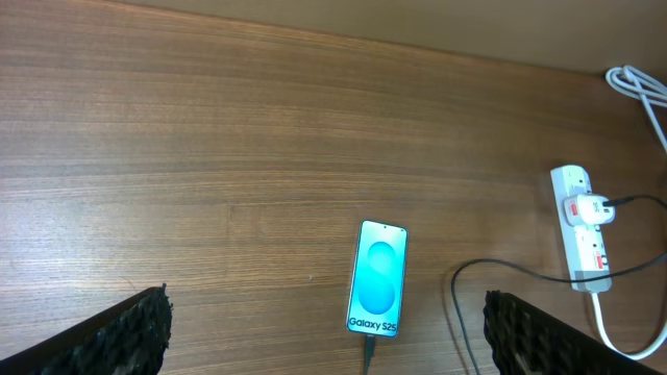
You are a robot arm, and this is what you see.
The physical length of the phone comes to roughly 144 millimeters.
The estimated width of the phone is 70 millimeters.
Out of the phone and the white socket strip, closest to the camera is the phone.
